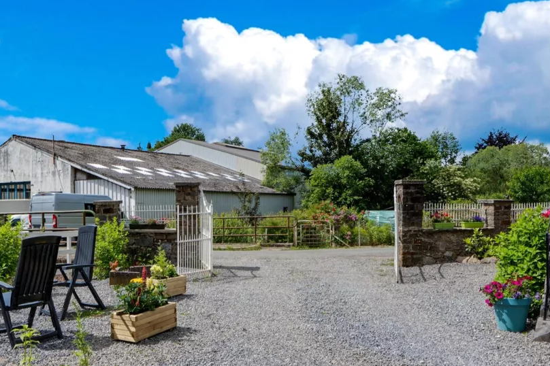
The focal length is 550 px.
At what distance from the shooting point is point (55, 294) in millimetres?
8088

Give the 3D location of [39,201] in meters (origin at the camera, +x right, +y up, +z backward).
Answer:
(-7.58, -0.58, -16.94)

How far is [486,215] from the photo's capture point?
578 inches

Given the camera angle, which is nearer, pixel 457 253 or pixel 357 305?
pixel 357 305

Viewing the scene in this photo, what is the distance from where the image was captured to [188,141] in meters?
38.6

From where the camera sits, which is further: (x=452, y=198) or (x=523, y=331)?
(x=452, y=198)

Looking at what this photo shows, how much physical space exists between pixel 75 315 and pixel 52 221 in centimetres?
816

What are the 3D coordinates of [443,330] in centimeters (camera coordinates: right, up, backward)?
(195, -175, -673)

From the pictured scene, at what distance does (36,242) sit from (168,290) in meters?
3.20

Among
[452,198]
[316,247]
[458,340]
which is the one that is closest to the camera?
[458,340]

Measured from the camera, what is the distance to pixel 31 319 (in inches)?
217

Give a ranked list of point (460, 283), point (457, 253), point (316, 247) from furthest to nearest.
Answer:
1. point (316, 247)
2. point (457, 253)
3. point (460, 283)

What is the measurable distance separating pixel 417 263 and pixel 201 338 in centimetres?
689

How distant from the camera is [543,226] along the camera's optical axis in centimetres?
711

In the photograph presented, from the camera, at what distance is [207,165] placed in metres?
34.9

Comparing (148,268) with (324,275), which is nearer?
(148,268)

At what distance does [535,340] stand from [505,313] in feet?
1.54

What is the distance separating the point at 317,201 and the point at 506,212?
43.9 feet

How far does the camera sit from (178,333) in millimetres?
6136

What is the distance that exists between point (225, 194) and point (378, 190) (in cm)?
790

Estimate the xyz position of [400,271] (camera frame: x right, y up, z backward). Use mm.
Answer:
(2344, -1704, -10836)

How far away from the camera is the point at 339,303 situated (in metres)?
8.27

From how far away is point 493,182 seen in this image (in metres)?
40.4
